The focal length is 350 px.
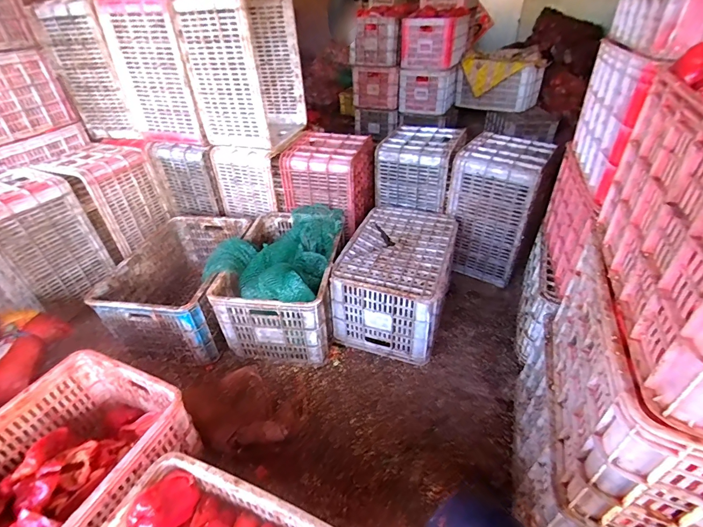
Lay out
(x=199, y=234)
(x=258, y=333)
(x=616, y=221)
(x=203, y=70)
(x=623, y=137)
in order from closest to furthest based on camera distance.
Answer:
(x=616, y=221) → (x=623, y=137) → (x=258, y=333) → (x=203, y=70) → (x=199, y=234)

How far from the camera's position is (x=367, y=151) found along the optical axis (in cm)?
148.1

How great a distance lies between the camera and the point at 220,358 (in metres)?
1.200

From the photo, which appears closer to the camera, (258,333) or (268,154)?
(258,333)

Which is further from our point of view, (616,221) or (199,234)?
(199,234)

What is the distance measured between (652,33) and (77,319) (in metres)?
1.843

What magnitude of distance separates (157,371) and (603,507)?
1213 mm

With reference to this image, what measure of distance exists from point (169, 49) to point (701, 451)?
1.667 metres

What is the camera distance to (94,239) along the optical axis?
1.369 metres

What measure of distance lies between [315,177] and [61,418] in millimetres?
1027

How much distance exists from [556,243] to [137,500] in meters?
1.181

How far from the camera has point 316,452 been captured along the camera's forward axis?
0.940 m

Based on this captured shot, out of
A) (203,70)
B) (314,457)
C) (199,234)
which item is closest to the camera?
(314,457)

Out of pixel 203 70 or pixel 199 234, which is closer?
pixel 203 70

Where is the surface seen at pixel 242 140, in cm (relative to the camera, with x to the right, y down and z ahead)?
(-41.9, -47.4, 136.7)

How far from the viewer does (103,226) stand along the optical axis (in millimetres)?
1463

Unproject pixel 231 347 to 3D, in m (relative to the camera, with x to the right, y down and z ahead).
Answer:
(-0.395, 0.277, 1.167)

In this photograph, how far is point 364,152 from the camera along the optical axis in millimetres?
1445

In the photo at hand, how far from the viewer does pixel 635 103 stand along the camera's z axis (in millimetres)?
670

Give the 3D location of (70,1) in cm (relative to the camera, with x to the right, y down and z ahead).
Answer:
(-100.3, -93.3, 126.3)

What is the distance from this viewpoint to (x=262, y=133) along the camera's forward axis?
1.323 meters

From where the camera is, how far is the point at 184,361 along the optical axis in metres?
1.162

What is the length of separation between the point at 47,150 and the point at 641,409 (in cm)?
200.7
